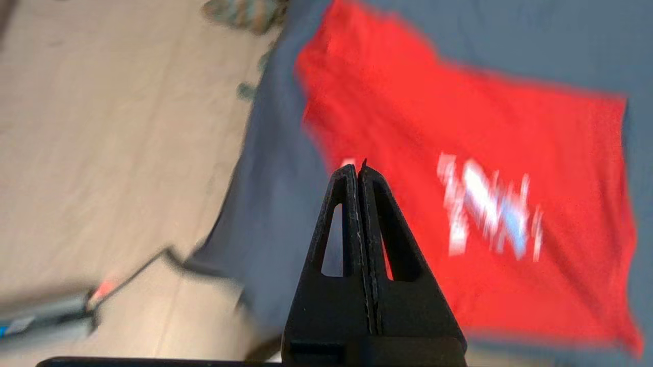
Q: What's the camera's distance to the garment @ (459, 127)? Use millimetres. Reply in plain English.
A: Seen from the camera, the garment @ (459, 127) lies at a depth of 446 millimetres.
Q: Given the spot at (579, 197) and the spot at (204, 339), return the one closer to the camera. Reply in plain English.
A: When the spot at (579, 197) and the spot at (204, 339) are compared by distance to the camera, the closer is the spot at (579, 197).
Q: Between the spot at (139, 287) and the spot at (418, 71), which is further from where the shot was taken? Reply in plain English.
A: Between the spot at (418, 71) and the spot at (139, 287), the greater distance from the camera belongs to the spot at (139, 287).
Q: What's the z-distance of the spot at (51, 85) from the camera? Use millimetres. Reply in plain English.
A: From the viewpoint of this photo, the spot at (51, 85) is 908 millimetres away.
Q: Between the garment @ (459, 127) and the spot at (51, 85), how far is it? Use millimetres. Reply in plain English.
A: The distance separating the spot at (51, 85) and the garment @ (459, 127) is roughly 1070 millimetres.
